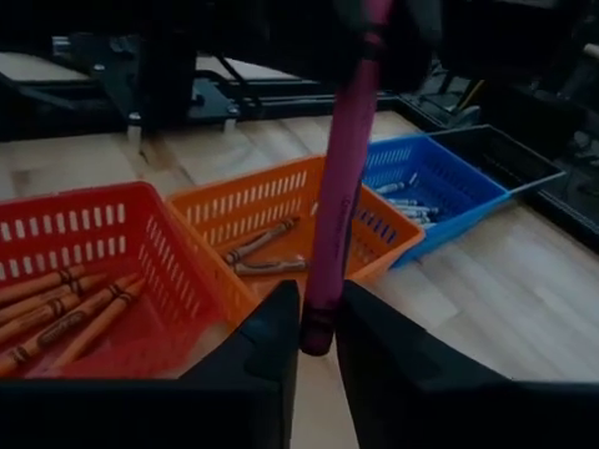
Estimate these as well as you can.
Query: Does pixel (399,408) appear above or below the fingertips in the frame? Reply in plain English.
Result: In the frame, pixel (399,408) is below the fingertips.
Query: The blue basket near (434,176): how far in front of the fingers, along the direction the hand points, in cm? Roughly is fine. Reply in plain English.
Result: The remaining forward travel before the fingers are even with the blue basket near (434,176) is 33 cm.
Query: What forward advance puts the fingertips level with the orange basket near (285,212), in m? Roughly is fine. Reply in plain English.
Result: Only counting the approach direction, the orange basket near (285,212) is forward of the fingertip plane by 0.23 m.
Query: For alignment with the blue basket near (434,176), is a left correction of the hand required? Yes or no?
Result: No.
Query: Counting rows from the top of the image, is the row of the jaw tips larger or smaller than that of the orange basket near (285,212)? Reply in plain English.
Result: The row number is larger for the jaw tips.
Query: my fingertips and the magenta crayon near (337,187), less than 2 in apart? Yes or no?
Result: Yes.
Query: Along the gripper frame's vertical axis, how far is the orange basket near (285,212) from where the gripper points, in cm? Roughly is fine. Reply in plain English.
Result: In the end effector's frame, the vertical correction needed to align with the orange basket near (285,212) is 5 cm down.
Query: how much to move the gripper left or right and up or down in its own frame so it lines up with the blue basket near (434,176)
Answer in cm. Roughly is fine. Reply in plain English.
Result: The in-plane displacement from the gripper axis to the blue basket near (434,176) amounts to 16 cm right and 5 cm down.
